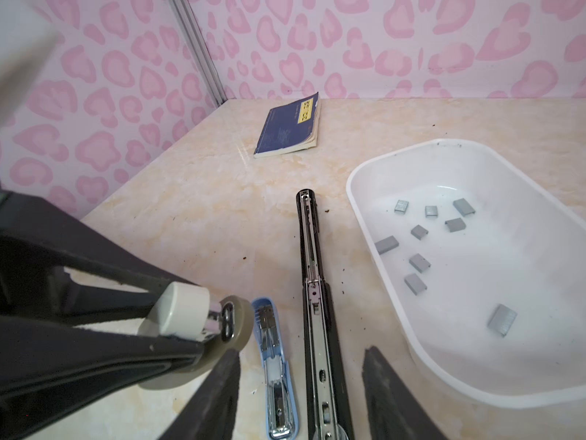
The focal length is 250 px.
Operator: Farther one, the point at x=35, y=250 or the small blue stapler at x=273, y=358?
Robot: small blue stapler at x=273, y=358
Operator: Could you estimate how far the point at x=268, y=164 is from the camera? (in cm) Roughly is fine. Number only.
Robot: 48
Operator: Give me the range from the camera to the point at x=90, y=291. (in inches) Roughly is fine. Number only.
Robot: 5
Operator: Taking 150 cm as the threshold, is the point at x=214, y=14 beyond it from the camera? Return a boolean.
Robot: false
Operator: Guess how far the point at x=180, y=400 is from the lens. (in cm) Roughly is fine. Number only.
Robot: 25
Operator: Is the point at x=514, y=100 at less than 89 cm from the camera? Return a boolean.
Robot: true
